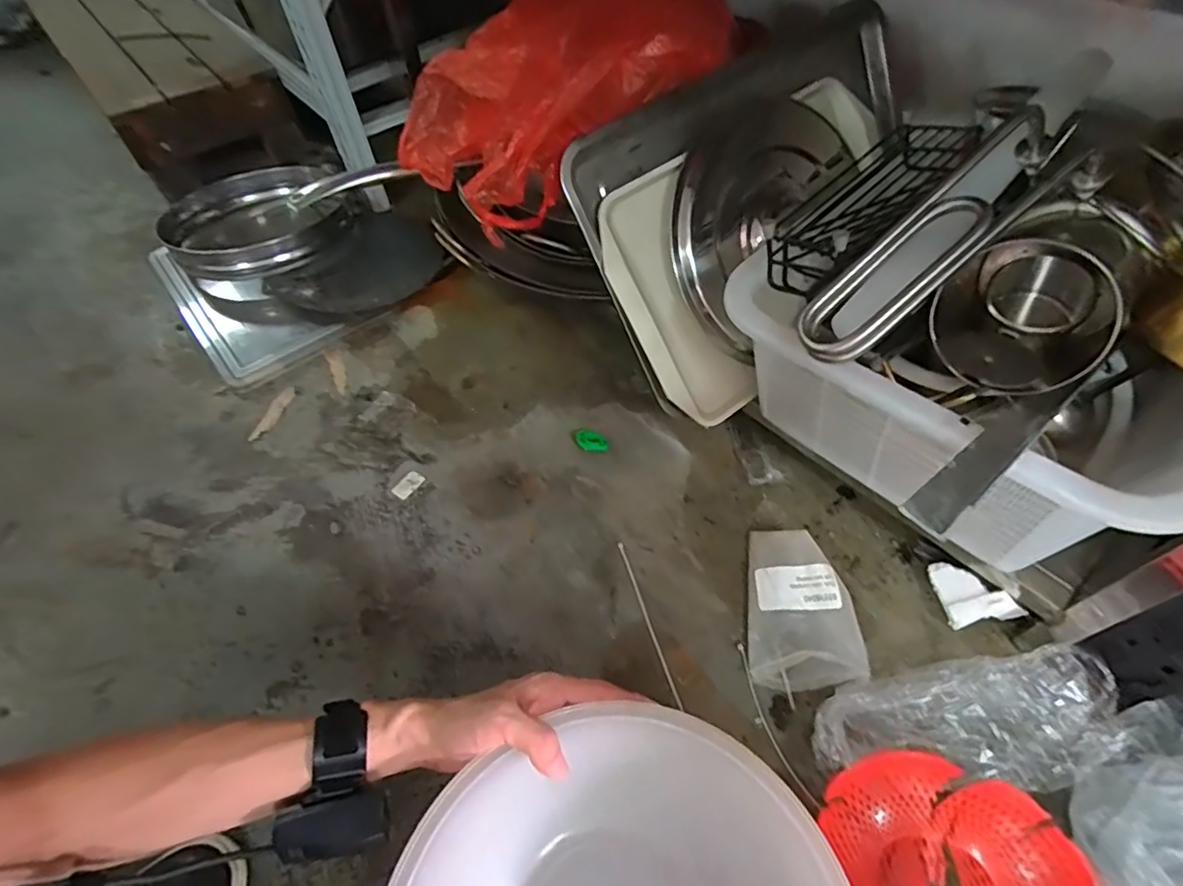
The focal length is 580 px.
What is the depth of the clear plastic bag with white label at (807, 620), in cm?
62.9
